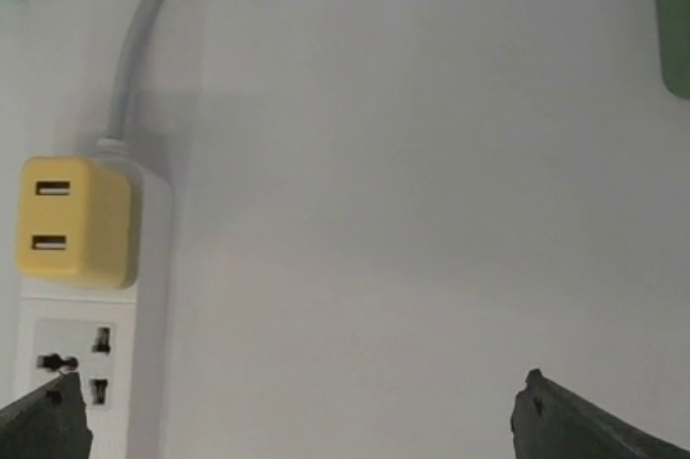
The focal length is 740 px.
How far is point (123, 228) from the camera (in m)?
0.262
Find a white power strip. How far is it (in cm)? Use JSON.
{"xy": [89, 325], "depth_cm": 28.1}
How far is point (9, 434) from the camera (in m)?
0.109
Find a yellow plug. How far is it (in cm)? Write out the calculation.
Location: (75, 209)
Edge pixels: (72, 284), (80, 159)
Size in pixels = √((80 − 72)² + (284 − 159)²) = 125 px
Real size ≈ 4.1 cm
Distance from the camera = focal length × real size ÷ size in pixels = 740 × 4.1 ÷ 125 = 24.3 cm
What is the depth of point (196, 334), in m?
0.306
